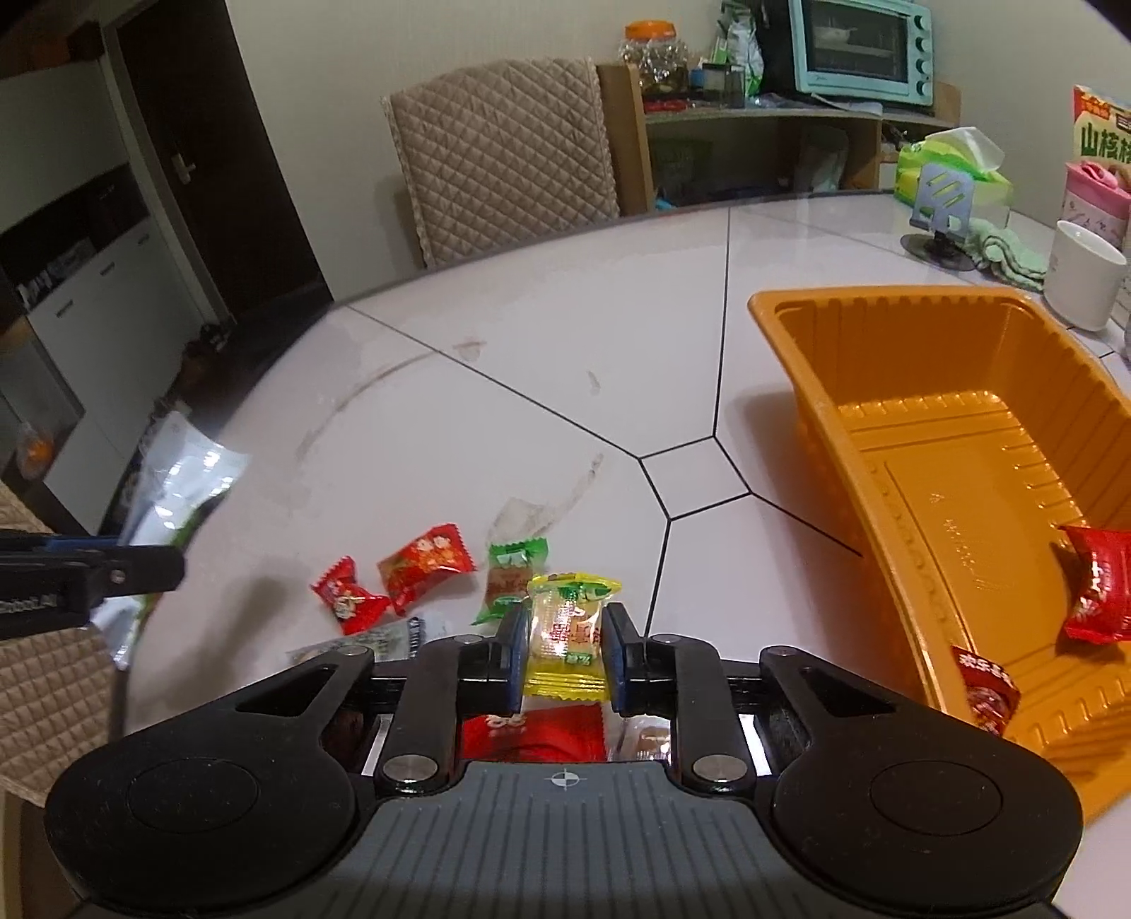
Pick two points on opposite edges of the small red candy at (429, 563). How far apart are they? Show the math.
True size ≈ 4.3 cm
Opposite edges: (387, 590), (463, 543)
Size in pixels = sqrt((463 - 387)^2 + (590 - 543)^2) = 89 px
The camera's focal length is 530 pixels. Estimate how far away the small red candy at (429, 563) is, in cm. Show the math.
Depth = focal length * true size / size in pixels = 530 * 4.3 / 89 = 25.6 cm
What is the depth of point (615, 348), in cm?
35.5
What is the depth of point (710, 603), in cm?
21.8
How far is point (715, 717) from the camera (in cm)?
6.9
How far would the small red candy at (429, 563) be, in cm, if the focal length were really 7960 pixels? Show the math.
Depth = focal length * true size / size in pixels = 7960 * 4.3 / 89 = 384.6 cm
